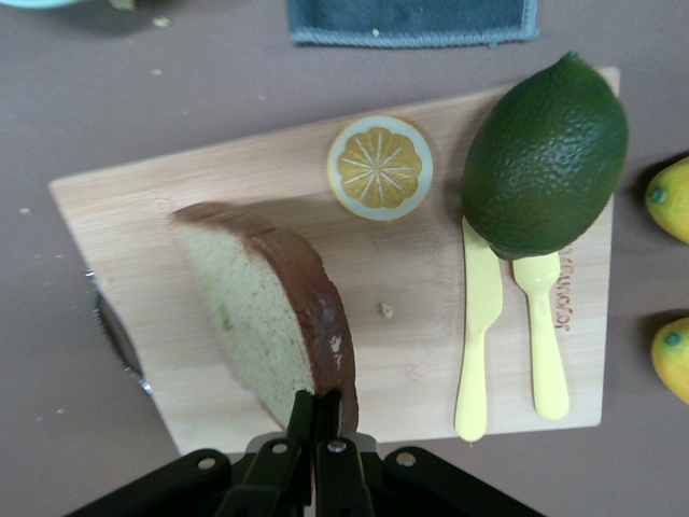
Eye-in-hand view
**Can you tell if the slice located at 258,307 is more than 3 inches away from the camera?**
Yes.

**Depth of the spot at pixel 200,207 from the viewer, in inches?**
About 9.6 inches.

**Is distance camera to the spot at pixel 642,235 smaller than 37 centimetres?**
Yes.

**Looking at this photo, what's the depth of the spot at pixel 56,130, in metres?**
About 0.255 metres.

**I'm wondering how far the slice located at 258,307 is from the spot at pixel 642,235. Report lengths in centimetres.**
About 23.1 centimetres.

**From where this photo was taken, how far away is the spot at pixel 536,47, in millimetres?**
About 215 millimetres.

